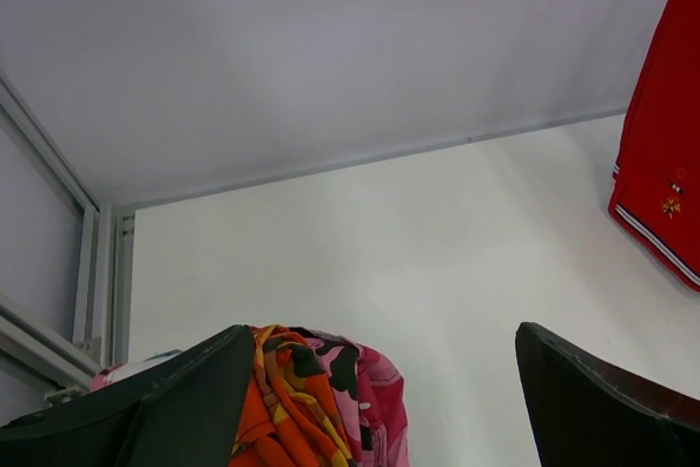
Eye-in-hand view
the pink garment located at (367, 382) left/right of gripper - left
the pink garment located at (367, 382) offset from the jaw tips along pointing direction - 8 cm
